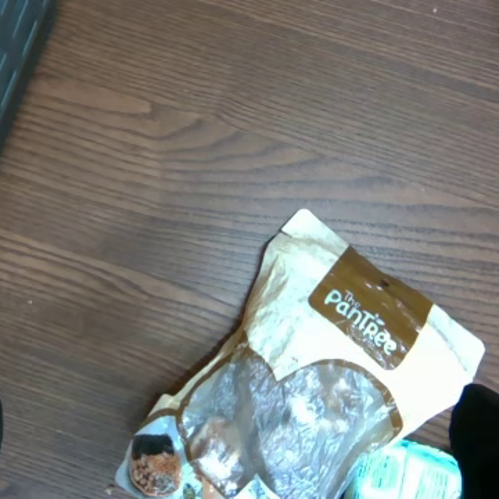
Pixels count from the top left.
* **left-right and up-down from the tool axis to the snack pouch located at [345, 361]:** 8.5 cm to the right, then 11.5 cm down
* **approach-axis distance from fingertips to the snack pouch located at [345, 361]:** 15.3 cm
